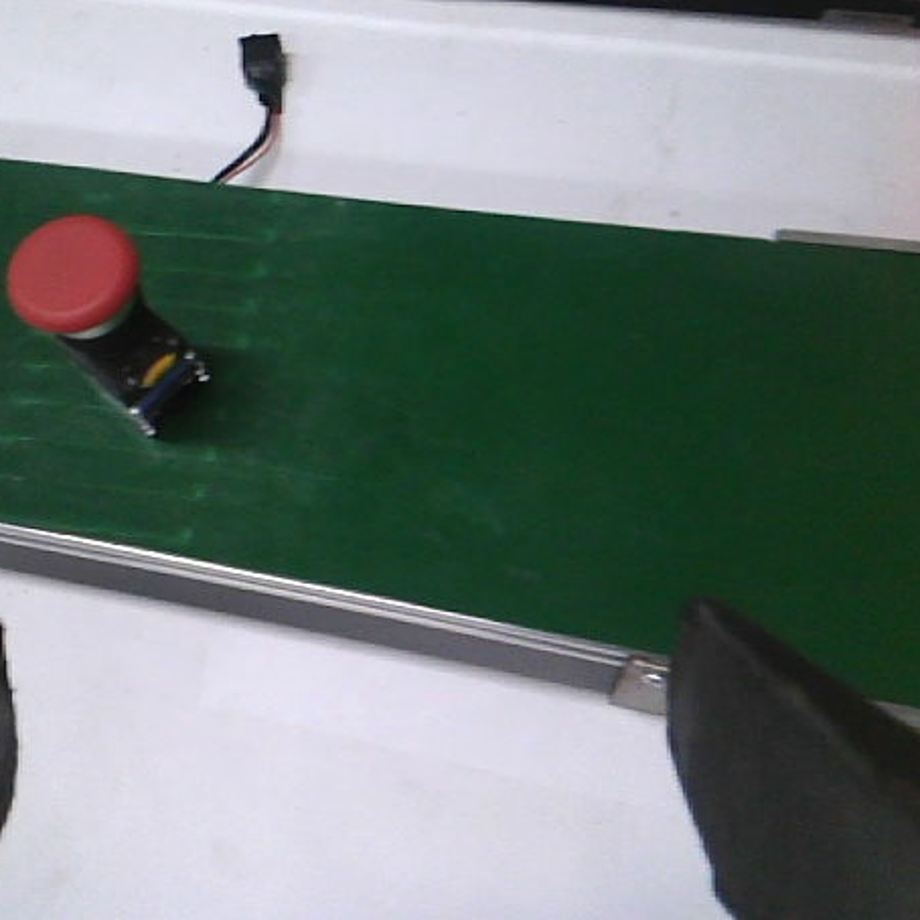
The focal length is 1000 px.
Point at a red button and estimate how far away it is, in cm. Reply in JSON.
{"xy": [73, 270], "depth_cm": 26.7}
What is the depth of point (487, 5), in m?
0.496
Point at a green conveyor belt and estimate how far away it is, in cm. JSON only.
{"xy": [566, 428], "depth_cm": 32.3}
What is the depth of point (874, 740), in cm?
8.2
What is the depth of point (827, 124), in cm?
44.0
